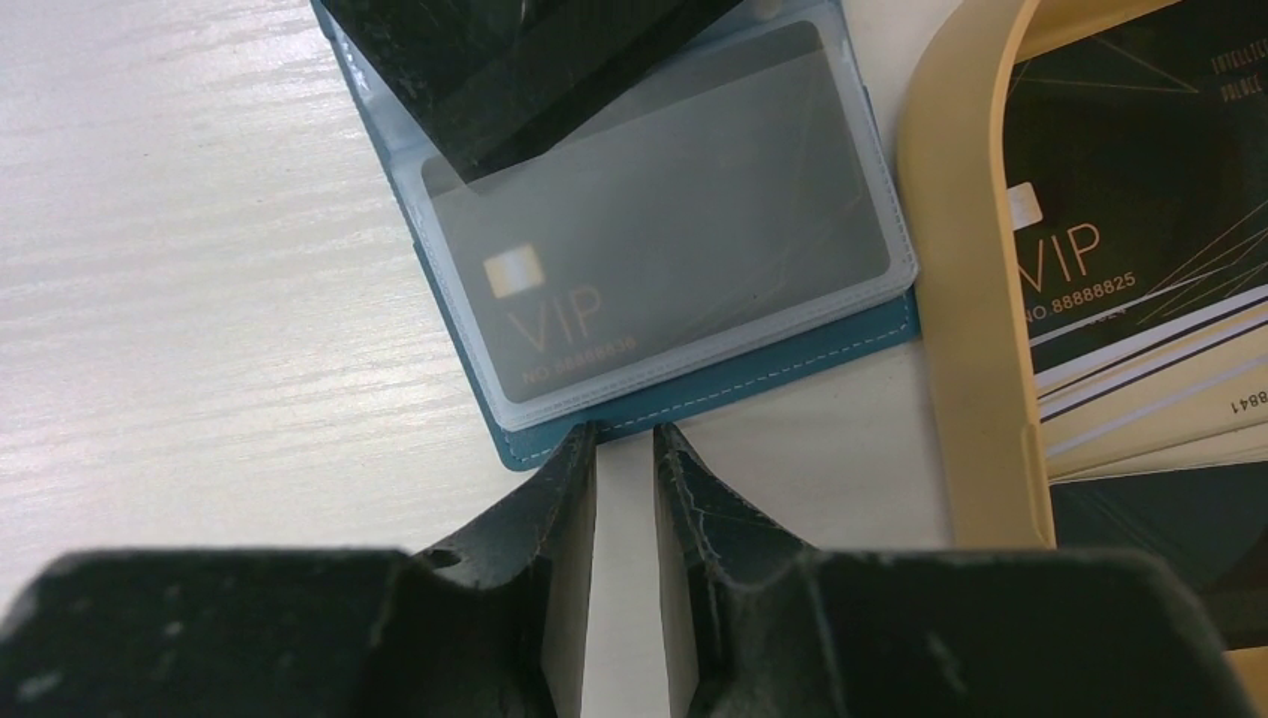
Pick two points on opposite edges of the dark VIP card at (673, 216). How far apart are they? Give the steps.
Physical size ≈ 8.5 cm
Opposite edges: (464, 288), (856, 154)
Size in pixels = √((856 - 464)² + (288 - 154)²) = 414 px
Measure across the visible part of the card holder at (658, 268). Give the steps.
Physical size ≈ 9.6 cm
Opposite edges: (416, 239), (865, 93)
Size in pixels = √((865 - 416)² + (239 - 93)²) = 472 px
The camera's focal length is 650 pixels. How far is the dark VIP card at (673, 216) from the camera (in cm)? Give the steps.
Depth = focal length · physical size / size in pixels = 650 · 8.5 / 414 = 13.3 cm
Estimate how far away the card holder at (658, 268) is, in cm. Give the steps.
Depth = focal length · physical size / size in pixels = 650 · 9.6 / 472 = 13.2 cm
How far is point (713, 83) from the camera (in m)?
0.128
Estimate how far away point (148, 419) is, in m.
0.147
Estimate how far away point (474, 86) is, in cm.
12.3
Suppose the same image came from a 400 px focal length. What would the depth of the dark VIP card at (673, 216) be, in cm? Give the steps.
Depth = focal length · physical size / size in pixels = 400 · 8.5 / 414 = 8.2 cm
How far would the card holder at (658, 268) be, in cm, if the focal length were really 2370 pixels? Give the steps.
Depth = focal length · physical size / size in pixels = 2370 · 9.6 / 472 = 48.2 cm
